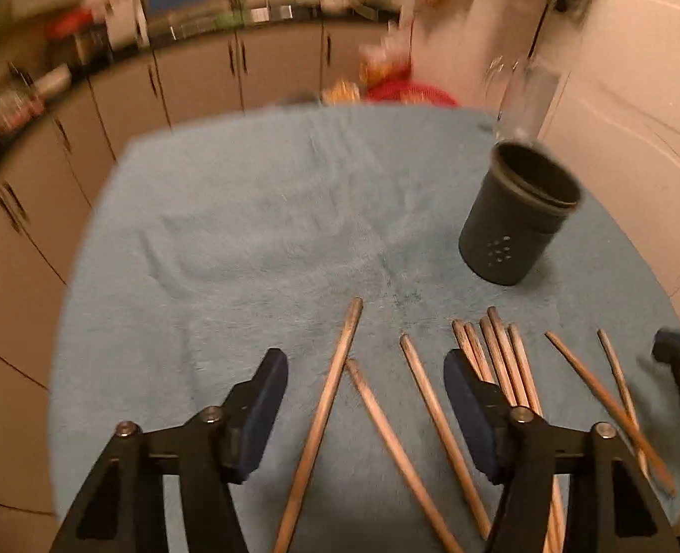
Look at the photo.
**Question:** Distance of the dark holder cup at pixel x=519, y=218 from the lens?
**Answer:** ~17.7cm

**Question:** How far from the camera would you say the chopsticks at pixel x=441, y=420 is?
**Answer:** ~16.5cm

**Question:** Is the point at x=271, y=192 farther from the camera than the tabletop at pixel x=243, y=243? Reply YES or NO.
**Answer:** YES

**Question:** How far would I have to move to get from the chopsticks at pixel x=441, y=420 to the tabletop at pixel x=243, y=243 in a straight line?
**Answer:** ~19.8cm

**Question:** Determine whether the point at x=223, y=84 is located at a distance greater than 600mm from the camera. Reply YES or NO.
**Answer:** YES

